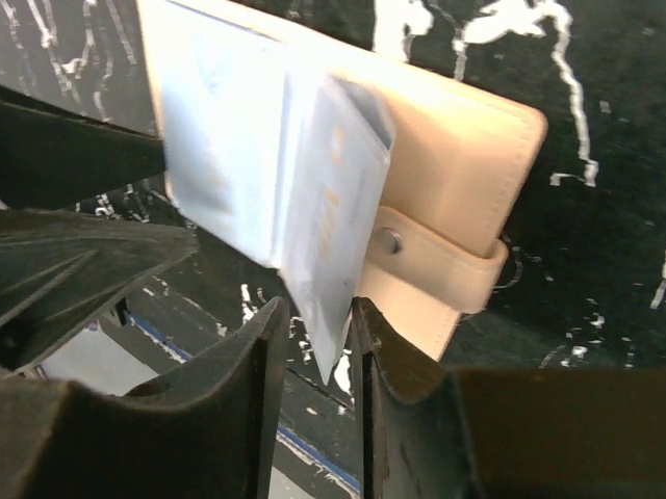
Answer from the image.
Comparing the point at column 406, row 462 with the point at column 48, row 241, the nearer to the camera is the point at column 406, row 462.
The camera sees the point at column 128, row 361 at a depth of 427mm.
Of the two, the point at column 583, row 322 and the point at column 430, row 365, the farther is the point at column 583, row 322.
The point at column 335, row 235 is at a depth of 146mm.
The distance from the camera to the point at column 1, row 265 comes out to 147mm.
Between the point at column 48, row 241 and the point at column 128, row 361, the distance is 315mm.
